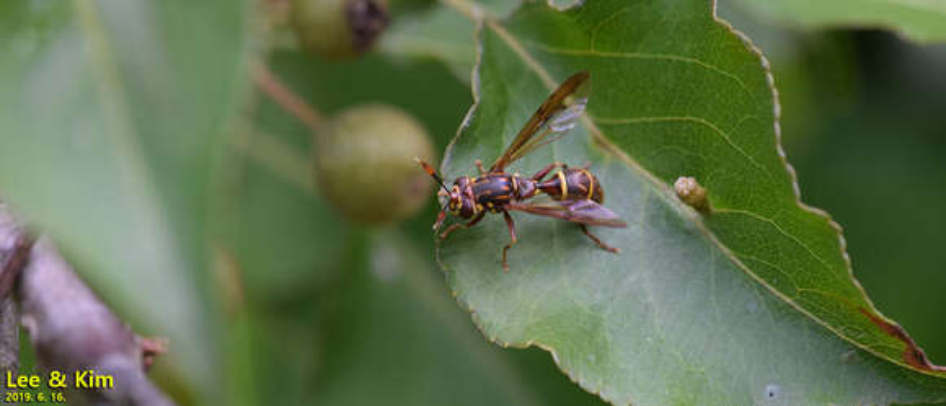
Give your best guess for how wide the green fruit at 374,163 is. 0.4 inches.
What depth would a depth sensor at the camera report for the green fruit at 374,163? 4.9 inches.
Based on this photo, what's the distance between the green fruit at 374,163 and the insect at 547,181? 0.9 inches.
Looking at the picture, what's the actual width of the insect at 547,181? 0.6 inches.
